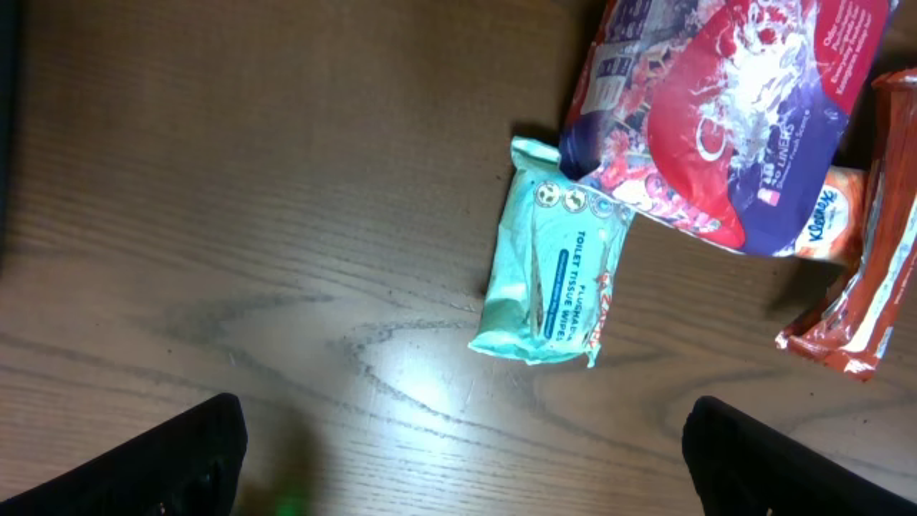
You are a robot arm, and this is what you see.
Prompt: How far is the green packet beyond where the jaws currently end, along the gripper axis? Roughly is fine.
Response: ~16cm

Prompt: How far left or right of the fingertips is the green packet? Roughly is fine.
Response: right: 5cm

